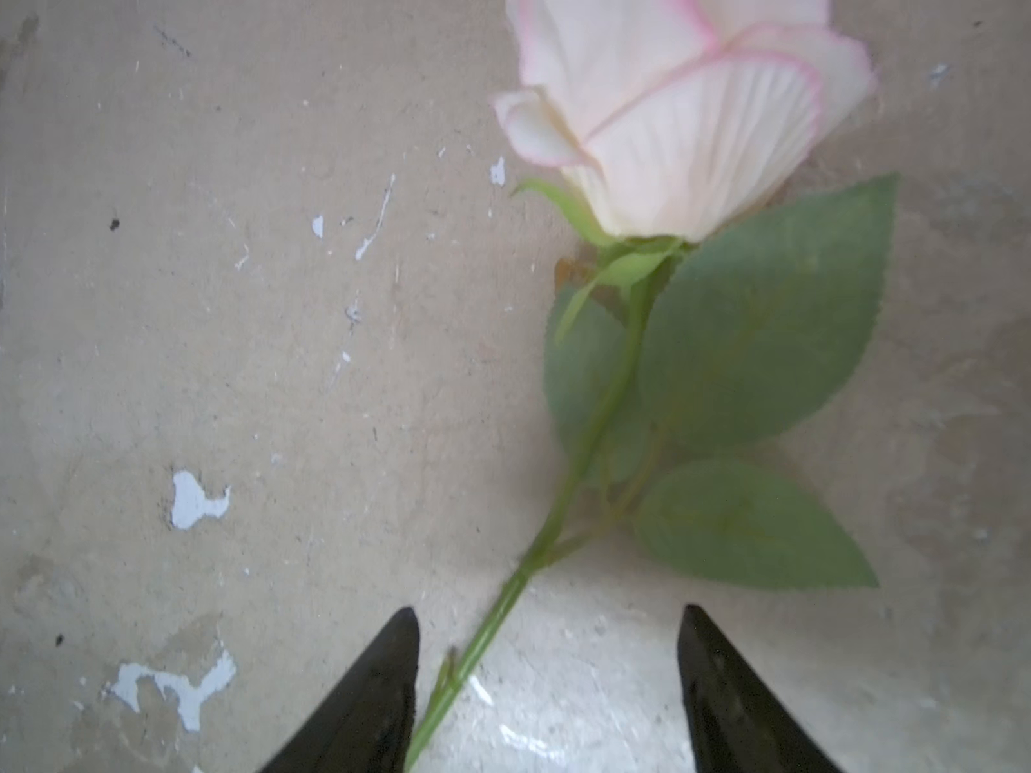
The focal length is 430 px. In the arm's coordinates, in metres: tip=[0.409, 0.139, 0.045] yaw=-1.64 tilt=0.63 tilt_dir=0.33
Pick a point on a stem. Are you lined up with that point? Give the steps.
Stem: pixel (452, 680)
Spot straight below the gripper: (579, 584)
Gap right in the picture ≈ -0.041 m
Gap up in the picture ≈ -0.031 m
Picture right, in the arm's axes = (cos(yaw), sin(yaw)) = (cos(-1.64), sin(-1.64)) = (-0.069, -0.998)
Picture up, in the arm's axes = (-sin(yaw), cos(yaw)) = (0.998, -0.069)
Move = gap right × picture right + gap up × picture up = -0.041 × (-0.069, -0.998) + (-0.031) × (0.998, -0.069) = (-0.028, 0.043) m
New position = tip + move = (0.409, 0.139) + (-0.028, 0.043) = (0.381, 0.182) m
Length of the move = √((-0.028)² + 0.043²) = 0.051 m
Lined up (within 0.02 m)? 0.051 ≥ 0.02, so no
